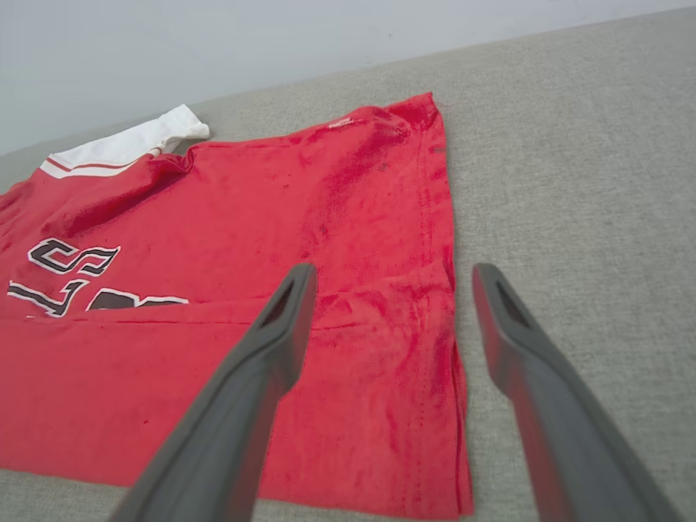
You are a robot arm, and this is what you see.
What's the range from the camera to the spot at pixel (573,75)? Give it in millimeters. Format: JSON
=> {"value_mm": 263}
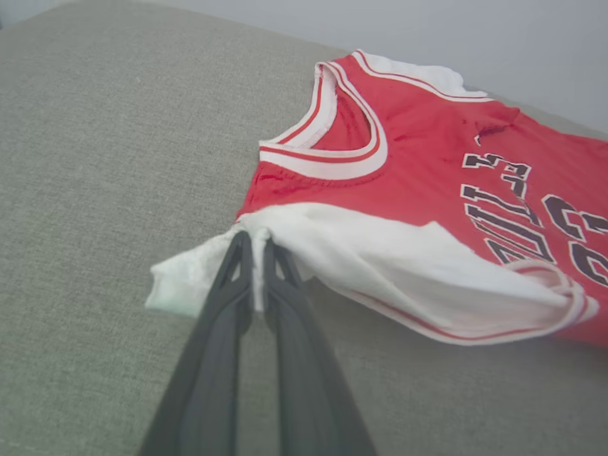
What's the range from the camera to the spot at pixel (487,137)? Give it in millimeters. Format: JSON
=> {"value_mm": 313}
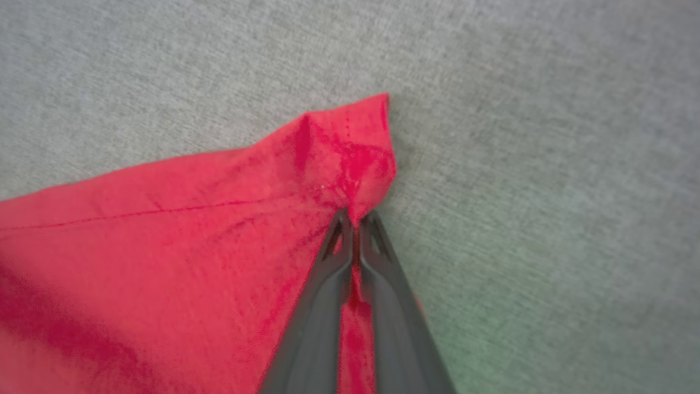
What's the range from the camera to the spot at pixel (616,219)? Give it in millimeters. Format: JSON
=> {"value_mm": 81}
